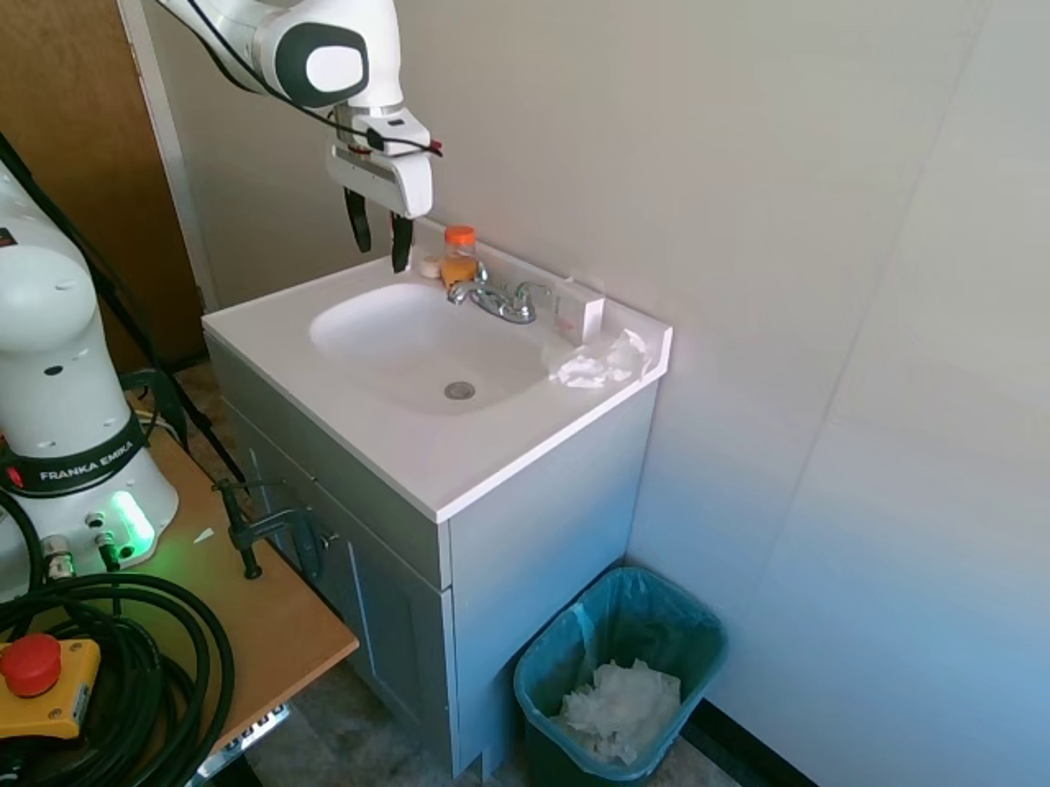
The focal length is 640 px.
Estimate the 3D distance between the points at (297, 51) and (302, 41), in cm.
1.1
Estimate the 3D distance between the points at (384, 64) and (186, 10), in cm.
20.9
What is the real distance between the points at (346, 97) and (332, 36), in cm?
6.6
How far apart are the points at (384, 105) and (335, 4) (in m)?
0.117
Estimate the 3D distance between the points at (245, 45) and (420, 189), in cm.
23.9
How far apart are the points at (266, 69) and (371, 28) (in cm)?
12.8
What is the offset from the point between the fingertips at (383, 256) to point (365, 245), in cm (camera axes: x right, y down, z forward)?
-3.1, -2.1, 1.7
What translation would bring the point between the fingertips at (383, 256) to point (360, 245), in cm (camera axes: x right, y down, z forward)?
-3.6, -1.9, 1.1
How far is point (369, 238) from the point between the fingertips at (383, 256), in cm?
4.3
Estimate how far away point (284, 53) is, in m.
0.671
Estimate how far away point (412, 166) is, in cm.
79.2
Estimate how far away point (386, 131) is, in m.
0.772
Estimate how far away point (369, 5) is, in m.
0.718
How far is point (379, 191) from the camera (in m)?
0.842
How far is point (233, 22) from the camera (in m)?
0.714
